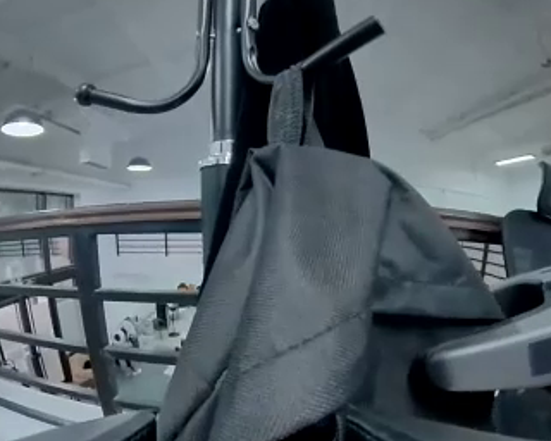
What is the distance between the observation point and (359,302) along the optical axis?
84 millimetres

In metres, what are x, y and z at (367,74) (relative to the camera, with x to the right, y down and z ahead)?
(1.413, -2.280, 3.906)

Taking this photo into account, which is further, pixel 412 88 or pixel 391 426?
pixel 412 88

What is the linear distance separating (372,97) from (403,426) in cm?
514.5

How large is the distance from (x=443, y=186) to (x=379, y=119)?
211.3cm

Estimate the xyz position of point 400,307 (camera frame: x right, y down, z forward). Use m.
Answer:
(0.068, 0.044, 0.129)

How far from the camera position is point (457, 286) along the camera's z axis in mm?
133

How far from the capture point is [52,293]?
23.37 inches

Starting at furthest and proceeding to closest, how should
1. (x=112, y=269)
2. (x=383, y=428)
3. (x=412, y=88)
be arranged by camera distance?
(x=112, y=269)
(x=412, y=88)
(x=383, y=428)

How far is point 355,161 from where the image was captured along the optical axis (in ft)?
0.459

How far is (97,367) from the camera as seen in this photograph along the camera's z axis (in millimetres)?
568

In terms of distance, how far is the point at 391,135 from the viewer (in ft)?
17.297

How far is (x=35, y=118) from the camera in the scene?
2.448 meters

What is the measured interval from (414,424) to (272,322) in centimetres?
5.2

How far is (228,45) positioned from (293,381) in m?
0.257

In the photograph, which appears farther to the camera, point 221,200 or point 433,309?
point 221,200

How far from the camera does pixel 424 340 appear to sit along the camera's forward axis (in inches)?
5.06

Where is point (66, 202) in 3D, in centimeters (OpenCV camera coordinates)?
(-434.3, -60.0, 462.6)

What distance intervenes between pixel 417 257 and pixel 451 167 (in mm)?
6604

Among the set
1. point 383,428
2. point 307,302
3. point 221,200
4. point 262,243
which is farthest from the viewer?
point 221,200

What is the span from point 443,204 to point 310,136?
655.4cm

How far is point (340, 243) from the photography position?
0.098 m

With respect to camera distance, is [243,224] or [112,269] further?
[112,269]
